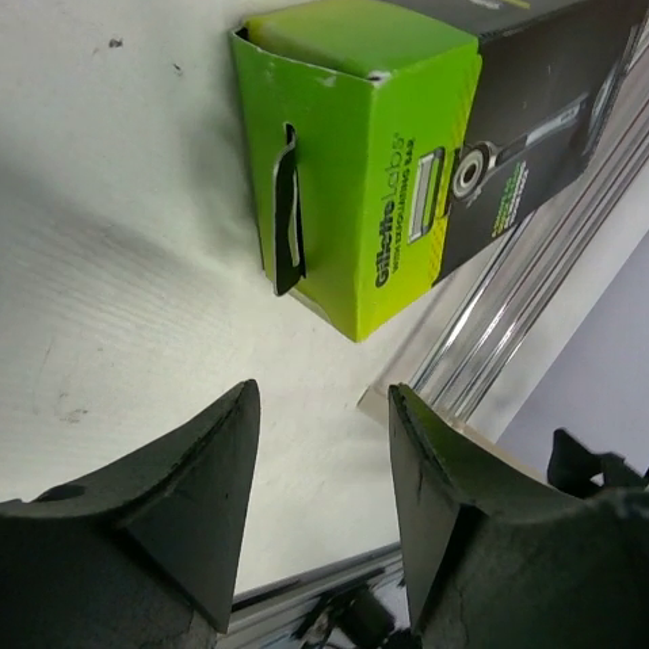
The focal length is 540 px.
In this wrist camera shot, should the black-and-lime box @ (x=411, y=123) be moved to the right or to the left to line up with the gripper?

left

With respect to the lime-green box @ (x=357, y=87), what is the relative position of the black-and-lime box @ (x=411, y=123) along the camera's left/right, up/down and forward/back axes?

right by 1.6 centimetres, down by 0.2 centimetres and forward by 1.8 centimetres

